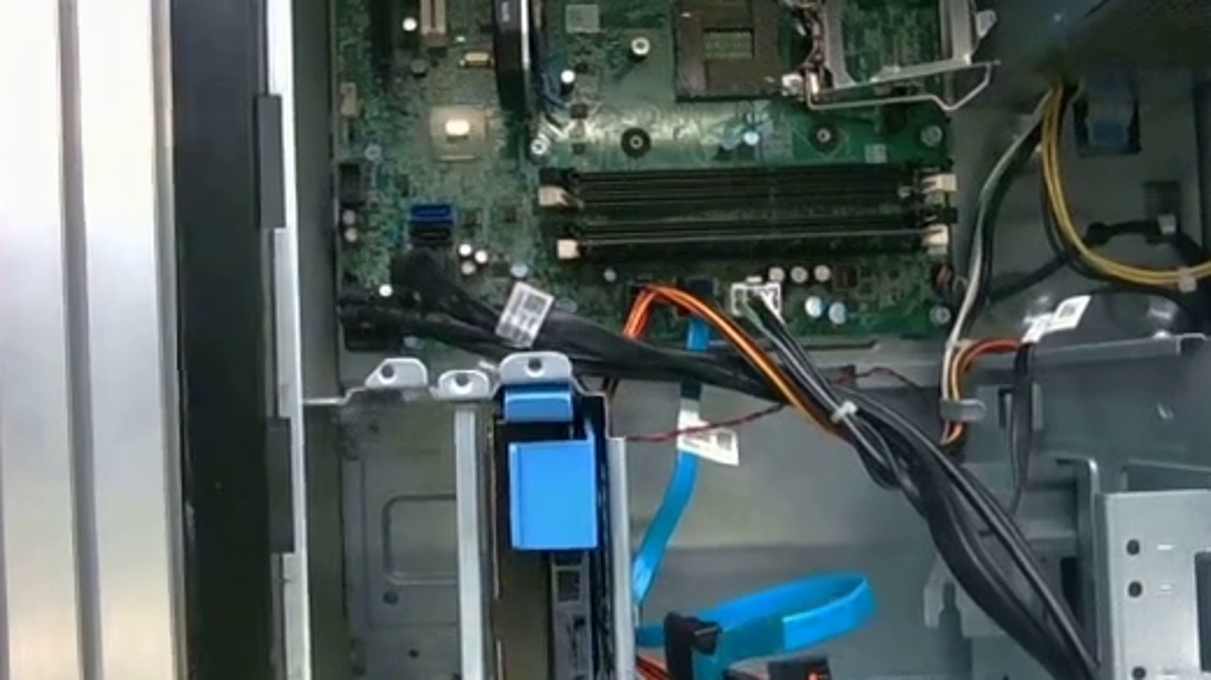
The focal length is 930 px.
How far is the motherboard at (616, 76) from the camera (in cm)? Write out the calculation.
Physical span ≈ 23.8 cm
Edges: (336, 76), (951, 76)
Span in the image = 951 - 336 = 615 px
Depth = focal length × physical span / span in the image = 930 × 23.8 / 615 = 36.0 cm
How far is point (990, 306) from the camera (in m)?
0.372
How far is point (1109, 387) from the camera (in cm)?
26.7
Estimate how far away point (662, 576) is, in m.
0.381
